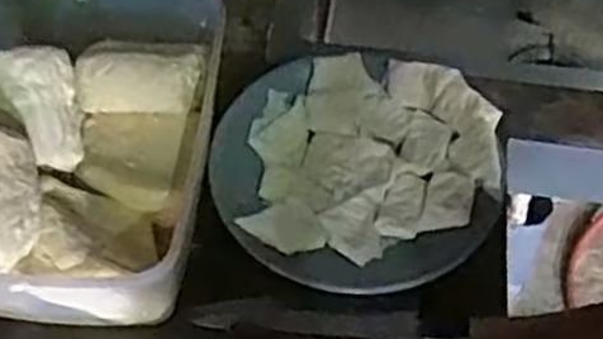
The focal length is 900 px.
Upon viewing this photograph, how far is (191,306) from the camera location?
63.8 centimetres

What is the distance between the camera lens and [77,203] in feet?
1.989

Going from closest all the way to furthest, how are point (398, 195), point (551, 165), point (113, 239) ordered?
point (113, 239), point (398, 195), point (551, 165)

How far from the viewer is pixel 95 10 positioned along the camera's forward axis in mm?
728

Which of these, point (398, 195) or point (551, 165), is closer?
point (398, 195)

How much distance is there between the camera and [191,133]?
0.664 metres

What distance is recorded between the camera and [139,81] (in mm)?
657

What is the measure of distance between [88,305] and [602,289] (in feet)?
3.839

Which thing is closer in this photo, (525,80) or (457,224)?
(457,224)

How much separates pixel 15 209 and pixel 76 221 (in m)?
0.049

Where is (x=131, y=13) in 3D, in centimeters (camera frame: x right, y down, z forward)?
(-13.6, -12.5, 72.5)

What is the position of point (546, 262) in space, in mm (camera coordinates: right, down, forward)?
(431, 164, 1574)

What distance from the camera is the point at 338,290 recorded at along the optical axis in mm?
626

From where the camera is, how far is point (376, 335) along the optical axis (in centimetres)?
62.5

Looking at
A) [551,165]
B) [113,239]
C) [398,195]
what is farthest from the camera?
[551,165]

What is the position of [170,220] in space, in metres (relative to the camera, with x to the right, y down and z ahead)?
(-0.093, 0.037, 0.641)

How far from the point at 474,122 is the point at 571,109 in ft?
0.382

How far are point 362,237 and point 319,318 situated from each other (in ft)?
0.228

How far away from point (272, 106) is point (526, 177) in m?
0.227

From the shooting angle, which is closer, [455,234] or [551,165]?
[455,234]

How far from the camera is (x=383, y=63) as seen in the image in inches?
29.29

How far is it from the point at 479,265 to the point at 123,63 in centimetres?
29.3

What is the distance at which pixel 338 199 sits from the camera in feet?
2.217
